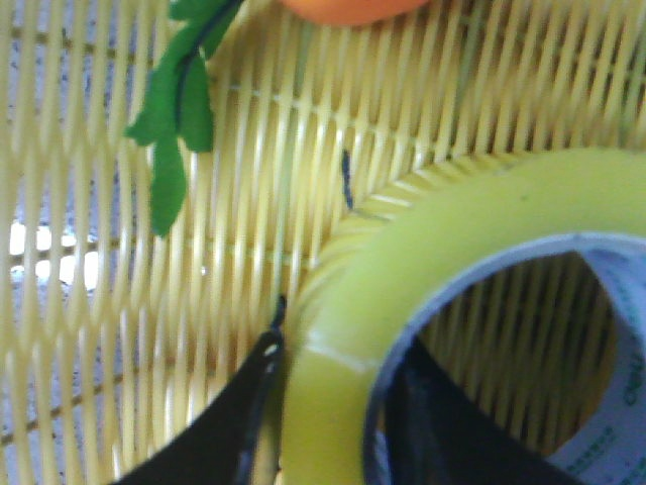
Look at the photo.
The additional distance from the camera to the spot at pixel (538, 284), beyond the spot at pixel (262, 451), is 5.4 cm.
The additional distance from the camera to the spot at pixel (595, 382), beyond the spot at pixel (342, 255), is 4.2 cm.
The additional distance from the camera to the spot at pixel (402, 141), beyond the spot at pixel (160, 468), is 7.3 cm.
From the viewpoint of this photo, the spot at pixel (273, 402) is 9.7 cm away.
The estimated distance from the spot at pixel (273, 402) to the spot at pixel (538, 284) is 8.8 cm.
